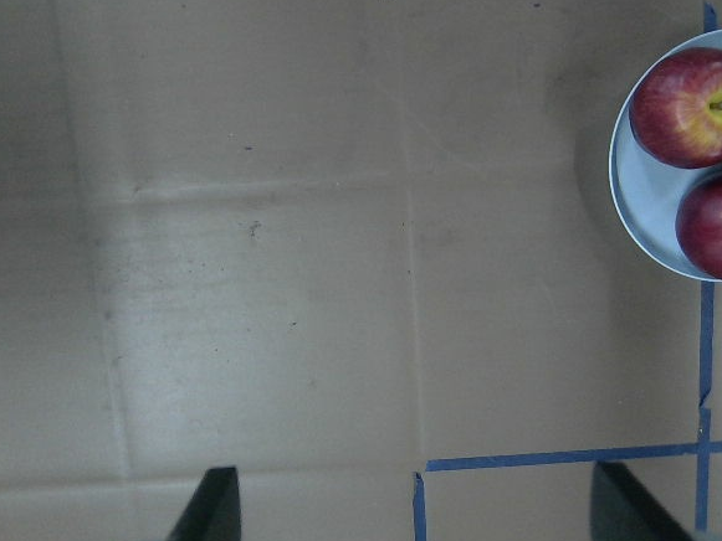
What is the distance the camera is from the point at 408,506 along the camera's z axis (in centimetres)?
48.6

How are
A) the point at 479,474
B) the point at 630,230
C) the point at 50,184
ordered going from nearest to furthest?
the point at 630,230 → the point at 50,184 → the point at 479,474

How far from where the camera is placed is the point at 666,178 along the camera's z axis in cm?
42.6

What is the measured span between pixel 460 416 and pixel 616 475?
347mm

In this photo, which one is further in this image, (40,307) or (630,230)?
(40,307)

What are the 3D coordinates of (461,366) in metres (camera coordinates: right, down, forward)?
(0.082, 0.078, 0.466)

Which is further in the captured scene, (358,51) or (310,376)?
(310,376)

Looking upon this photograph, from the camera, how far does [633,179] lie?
1.403 ft

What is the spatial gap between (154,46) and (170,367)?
0.821 feet

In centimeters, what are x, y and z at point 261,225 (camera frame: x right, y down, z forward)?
(-7.8, -3.5, 45.2)

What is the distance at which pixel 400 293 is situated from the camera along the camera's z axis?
458mm

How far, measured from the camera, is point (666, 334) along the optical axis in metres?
0.46

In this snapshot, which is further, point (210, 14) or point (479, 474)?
point (479, 474)

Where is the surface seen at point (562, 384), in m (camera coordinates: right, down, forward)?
(0.164, 0.092, 0.466)

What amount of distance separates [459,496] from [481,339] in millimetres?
138

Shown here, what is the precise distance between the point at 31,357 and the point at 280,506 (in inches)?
9.40

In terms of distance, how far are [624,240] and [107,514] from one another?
483mm

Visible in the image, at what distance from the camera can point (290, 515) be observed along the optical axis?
48.9cm

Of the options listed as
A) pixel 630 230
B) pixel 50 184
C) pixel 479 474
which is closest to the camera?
pixel 630 230

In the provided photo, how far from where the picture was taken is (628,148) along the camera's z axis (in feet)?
1.39

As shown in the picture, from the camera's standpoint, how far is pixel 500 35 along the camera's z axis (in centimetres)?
42.7

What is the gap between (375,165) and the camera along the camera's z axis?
443 millimetres

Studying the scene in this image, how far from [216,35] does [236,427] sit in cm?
30.9
